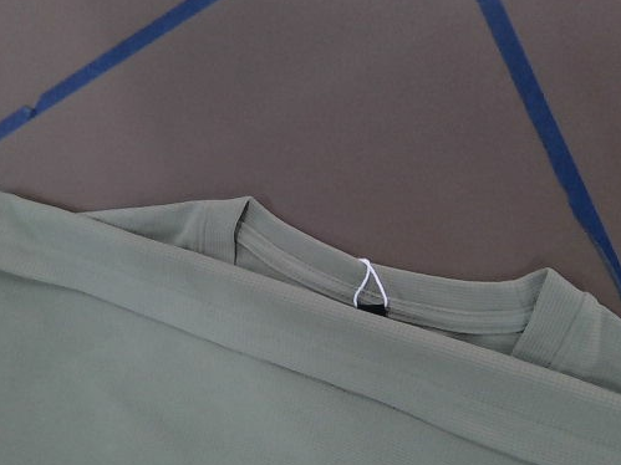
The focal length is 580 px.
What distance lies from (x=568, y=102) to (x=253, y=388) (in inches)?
8.81

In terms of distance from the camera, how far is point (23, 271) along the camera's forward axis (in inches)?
14.24

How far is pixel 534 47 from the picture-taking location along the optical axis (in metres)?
0.280

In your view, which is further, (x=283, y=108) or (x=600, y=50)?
(x=283, y=108)

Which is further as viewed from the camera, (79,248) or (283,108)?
(79,248)

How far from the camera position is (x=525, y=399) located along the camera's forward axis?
286 mm

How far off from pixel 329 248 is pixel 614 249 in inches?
5.54

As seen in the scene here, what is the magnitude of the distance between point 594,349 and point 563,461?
60 mm

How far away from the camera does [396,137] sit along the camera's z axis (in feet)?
0.985

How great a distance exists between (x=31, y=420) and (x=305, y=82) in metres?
0.277

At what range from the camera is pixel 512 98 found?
0.284 m

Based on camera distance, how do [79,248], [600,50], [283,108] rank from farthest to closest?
[79,248], [283,108], [600,50]

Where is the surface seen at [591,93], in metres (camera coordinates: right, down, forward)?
(0.134, -0.066, 0.274)

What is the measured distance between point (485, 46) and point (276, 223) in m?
0.141

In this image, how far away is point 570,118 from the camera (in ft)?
0.910

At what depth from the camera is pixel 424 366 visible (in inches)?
11.68

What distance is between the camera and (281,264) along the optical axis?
0.321 meters

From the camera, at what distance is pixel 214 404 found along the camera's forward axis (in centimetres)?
33.4

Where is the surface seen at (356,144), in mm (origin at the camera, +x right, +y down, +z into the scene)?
(24, -46, 306)

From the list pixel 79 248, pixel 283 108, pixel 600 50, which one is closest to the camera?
pixel 600 50

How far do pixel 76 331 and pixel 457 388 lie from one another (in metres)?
0.231

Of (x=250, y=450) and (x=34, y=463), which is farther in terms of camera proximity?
(x=34, y=463)

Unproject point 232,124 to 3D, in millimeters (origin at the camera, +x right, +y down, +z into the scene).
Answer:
(-44, -60, 325)
